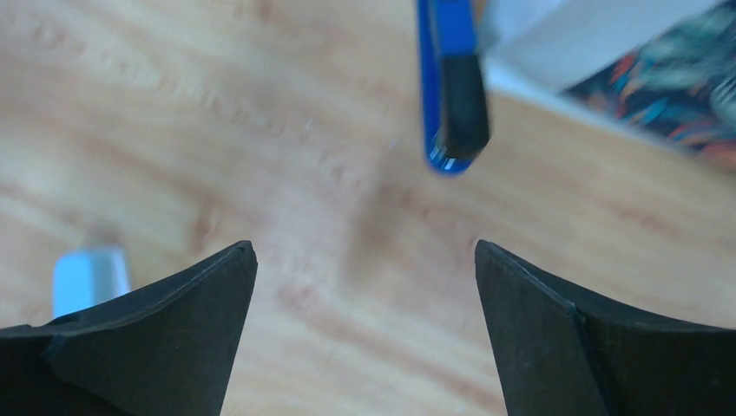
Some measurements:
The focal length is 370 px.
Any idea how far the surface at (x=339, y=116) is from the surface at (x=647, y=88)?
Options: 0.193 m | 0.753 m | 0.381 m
0.193 m
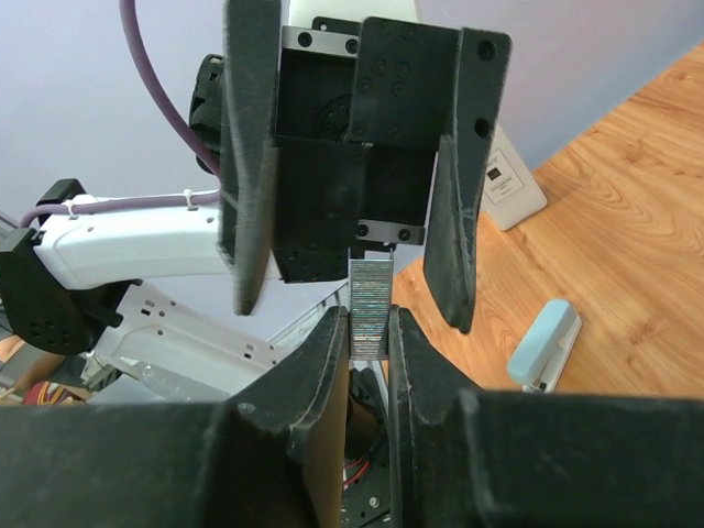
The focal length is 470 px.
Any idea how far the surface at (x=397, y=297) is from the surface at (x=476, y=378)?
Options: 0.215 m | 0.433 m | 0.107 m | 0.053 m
0.215 m
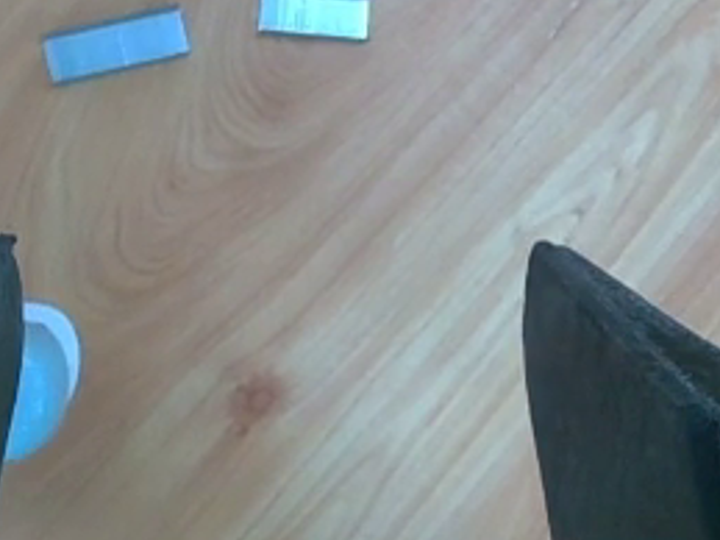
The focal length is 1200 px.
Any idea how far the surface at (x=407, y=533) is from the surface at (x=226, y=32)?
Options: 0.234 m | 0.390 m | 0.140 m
0.140 m
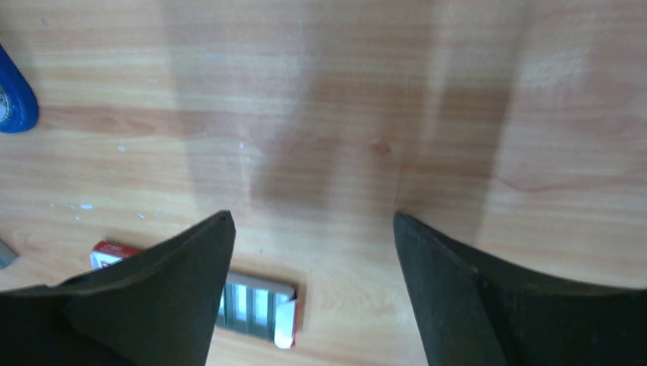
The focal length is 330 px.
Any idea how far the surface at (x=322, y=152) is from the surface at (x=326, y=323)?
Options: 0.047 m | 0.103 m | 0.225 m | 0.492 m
0.103 m
